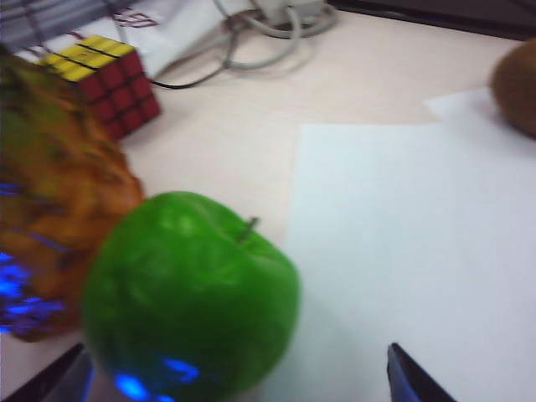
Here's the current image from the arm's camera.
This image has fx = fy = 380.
**Suppose two grippers wait at opposite side edges of the image. Which one, left or right, has the shorter reach to the pineapple? Return JSON.**
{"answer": "left"}

**Once the picture is rotated 180 degrees, which would have the larger top-origin y pixel value, the kiwi or the pineapple? Return JSON.**
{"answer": "the kiwi"}

**From the camera's view, if a tape measure were pulled out from the kiwi to reach the gripper, which way would it extend, left or right? Return JSON.**
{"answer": "left"}

**Sliding the pineapple straight sideways in the image until it meets the kiwi, which direction would it travel: left or right? Return JSON.**
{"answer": "right"}

**Does the cube @ (x=103, y=66) come after or before the image centre in a right-to-left scan? Return JSON.**
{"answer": "after"}

